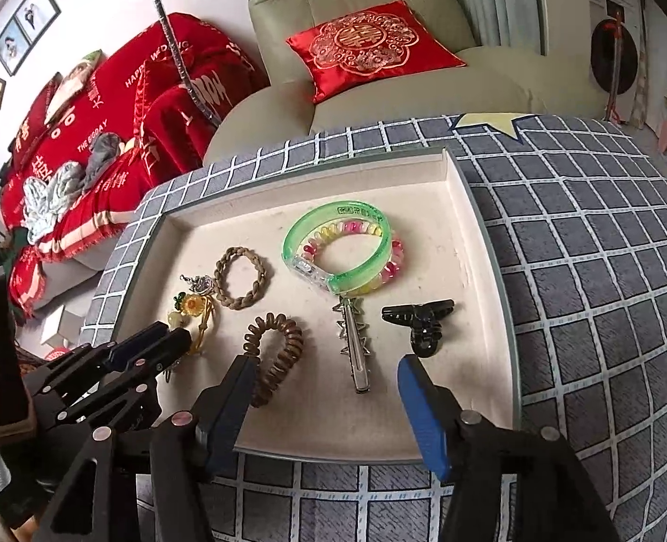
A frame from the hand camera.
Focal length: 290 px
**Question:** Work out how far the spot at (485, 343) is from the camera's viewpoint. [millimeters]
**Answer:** ~150 millimeters.

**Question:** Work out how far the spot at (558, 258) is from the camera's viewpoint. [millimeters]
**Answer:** ~164 millimeters.

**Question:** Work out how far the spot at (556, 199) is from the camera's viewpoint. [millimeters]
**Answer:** ~191 millimeters.

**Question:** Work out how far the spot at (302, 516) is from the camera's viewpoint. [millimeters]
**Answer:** ~121 millimeters.

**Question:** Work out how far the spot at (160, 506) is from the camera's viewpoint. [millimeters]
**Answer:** ~39 millimeters.

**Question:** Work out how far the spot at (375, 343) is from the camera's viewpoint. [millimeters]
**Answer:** ~169 millimeters.

